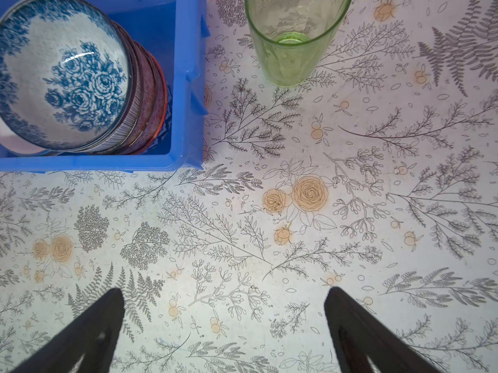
Quick one: lateral offset from the jaws to the blue plastic bin located at [166, 25]? Report lengths in cm. -> Left by 7.6 cm.
Quick one: lateral offset from the jaws to the translucent green tumbler located at [293, 27]? Report lengths in cm. -> Right by 8.8 cm.
Determine the axial distance between the fingertips and the translucent green tumbler located at [293, 27]. Report lengths in cm. -> 24.6 cm.
